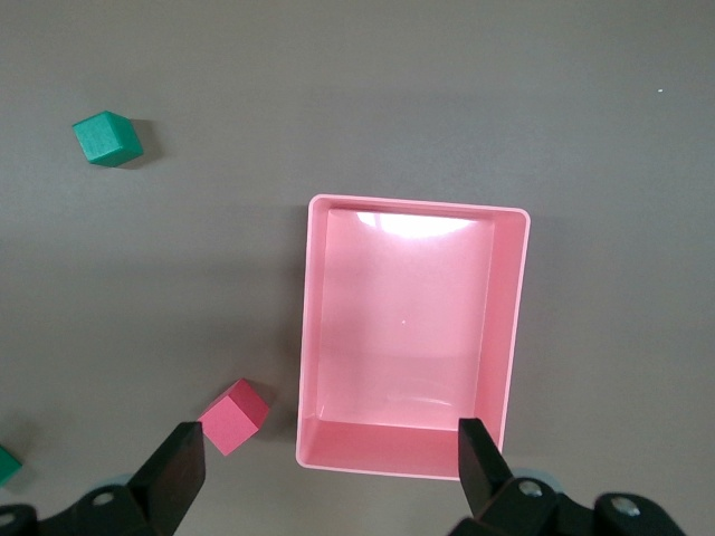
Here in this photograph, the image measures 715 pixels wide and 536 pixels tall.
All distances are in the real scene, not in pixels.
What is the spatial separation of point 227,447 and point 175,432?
463mm

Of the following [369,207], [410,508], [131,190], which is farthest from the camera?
[410,508]

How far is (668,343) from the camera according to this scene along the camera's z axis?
57.2 cm

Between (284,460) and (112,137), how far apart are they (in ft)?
1.585

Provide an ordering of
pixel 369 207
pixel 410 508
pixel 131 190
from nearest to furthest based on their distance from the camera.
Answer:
pixel 369 207
pixel 131 190
pixel 410 508

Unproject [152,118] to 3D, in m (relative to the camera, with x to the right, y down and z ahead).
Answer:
(-0.271, -0.197, 0.561)

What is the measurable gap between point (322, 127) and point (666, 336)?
53.2 centimetres

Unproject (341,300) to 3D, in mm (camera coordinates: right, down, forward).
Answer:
(-25, 42, 581)

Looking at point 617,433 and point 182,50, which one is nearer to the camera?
point 182,50

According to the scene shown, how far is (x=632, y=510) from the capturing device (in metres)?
0.093

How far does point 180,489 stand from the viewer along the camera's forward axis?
12.9cm

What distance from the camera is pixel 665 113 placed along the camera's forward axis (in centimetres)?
53.5

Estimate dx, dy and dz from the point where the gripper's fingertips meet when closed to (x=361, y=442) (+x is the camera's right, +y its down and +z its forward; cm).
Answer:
(1.2, 16.5, 39.7)

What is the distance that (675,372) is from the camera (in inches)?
22.70

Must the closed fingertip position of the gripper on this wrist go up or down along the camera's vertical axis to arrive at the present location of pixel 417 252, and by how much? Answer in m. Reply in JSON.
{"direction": "up", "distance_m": 0.082}

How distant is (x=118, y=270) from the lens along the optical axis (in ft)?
1.933

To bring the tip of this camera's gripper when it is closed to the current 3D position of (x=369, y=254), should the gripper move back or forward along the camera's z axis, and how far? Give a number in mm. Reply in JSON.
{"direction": "forward", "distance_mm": 407}

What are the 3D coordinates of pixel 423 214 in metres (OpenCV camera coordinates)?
(0.082, -0.070, 0.555)

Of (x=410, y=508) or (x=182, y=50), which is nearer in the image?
(x=182, y=50)

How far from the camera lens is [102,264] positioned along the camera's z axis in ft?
1.932

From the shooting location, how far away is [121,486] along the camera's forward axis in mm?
107

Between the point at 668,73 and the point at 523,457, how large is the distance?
0.533 meters

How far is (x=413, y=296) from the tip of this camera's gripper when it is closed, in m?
0.421

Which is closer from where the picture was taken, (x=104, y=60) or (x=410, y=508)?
(x=104, y=60)

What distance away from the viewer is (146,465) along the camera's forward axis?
0.119 meters

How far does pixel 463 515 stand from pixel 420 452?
0.511ft

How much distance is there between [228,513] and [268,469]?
0.095 m
